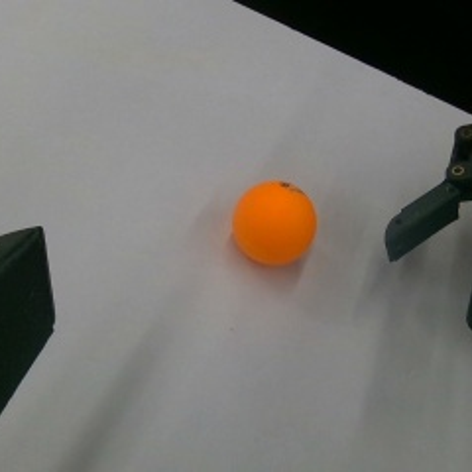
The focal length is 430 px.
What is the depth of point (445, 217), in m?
0.196
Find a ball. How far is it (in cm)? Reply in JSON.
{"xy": [274, 221], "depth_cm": 19.0}
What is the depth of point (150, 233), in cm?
20.8
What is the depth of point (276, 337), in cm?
19.3
